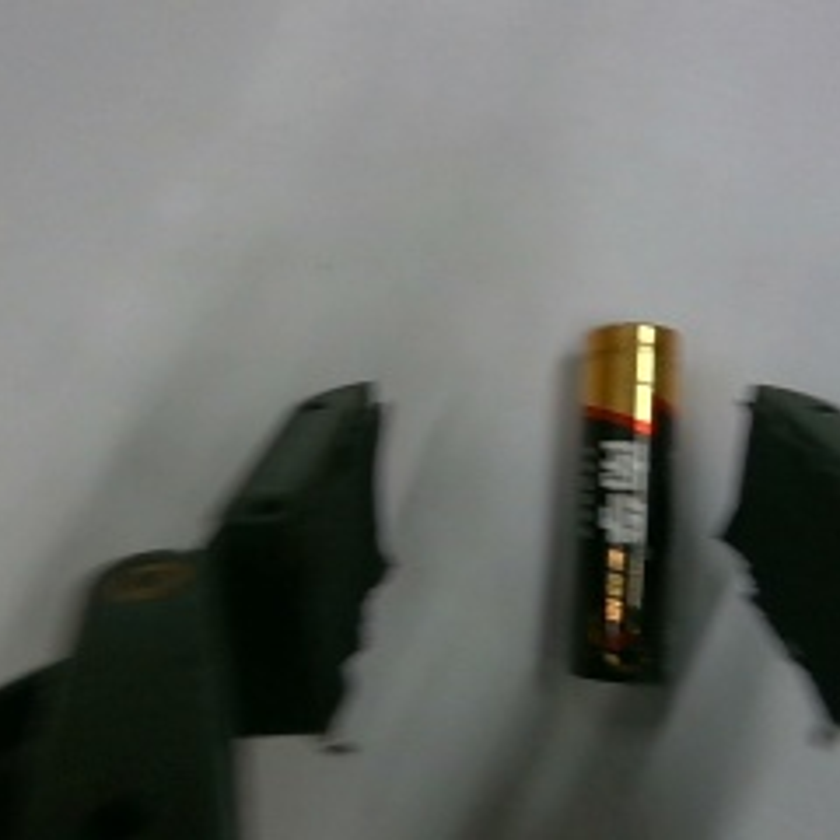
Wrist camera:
Actual length of the battery seen at (631, 376), please. Roughly is fine. Reply in plain English.
Answer:
Based on the photo, the length of the battery seen at (631, 376) is estimated at 5 centimetres.
How far is the battery seen at (631, 376) from where the picture was taken? Roughly is fine. Reply in plain English.
Answer:
The camera sees the battery seen at (631, 376) at a depth of 11 centimetres.
